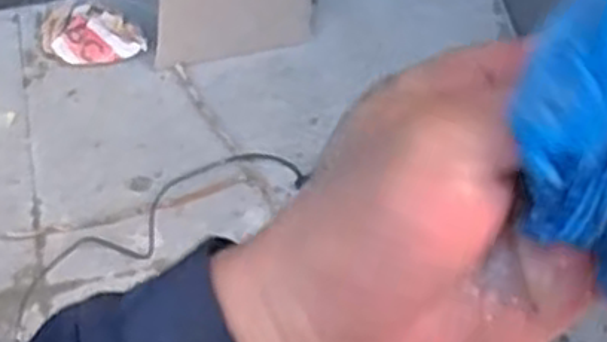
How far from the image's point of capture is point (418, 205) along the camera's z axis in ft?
0.74

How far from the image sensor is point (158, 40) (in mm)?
1549

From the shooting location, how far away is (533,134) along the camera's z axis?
0.726 feet

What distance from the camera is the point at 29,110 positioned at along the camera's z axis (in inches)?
60.84

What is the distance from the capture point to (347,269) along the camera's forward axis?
9.12 inches

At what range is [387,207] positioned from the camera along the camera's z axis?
229mm

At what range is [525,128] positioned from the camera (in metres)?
0.22

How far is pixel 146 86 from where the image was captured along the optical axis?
1.57 metres

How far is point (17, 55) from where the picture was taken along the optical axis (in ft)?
5.16

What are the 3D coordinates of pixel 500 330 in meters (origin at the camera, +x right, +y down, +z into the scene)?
(0.052, 0.042, 0.258)
